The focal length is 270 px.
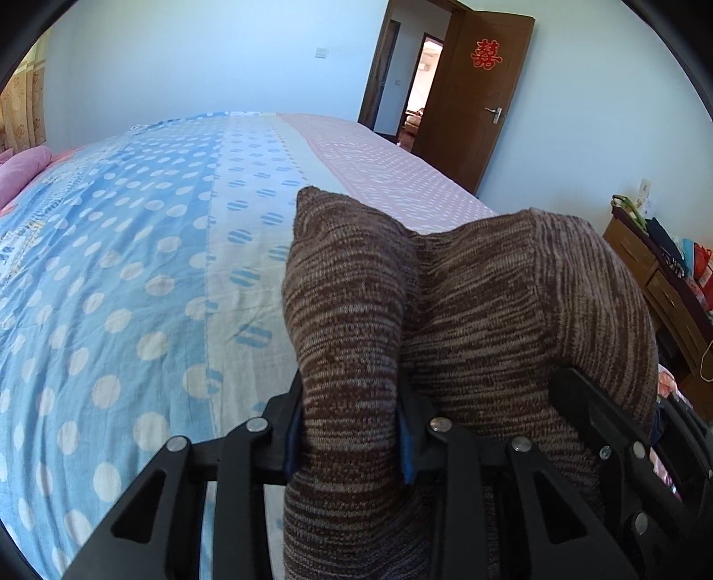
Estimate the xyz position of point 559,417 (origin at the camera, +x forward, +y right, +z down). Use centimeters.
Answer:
(7.6, 8.3, 4.4)

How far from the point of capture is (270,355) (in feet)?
0.68

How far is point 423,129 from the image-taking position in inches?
94.03

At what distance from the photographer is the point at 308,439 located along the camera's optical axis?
8.2cm

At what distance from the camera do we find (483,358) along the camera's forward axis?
0.346 ft

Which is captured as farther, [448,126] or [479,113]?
[448,126]

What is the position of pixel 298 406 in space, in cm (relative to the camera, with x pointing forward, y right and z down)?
(8.9, -1.7, 3.5)

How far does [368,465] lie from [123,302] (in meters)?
0.27

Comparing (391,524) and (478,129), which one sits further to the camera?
(478,129)

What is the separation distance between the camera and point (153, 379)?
0.548 feet

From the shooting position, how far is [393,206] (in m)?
0.45

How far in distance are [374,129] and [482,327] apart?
4.39m

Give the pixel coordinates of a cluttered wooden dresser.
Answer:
(660, 286)

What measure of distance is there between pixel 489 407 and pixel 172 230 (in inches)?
14.66

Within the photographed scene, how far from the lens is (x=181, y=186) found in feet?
1.23

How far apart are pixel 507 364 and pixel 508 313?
21 millimetres

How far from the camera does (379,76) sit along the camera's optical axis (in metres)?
2.90

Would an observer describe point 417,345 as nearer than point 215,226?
Yes
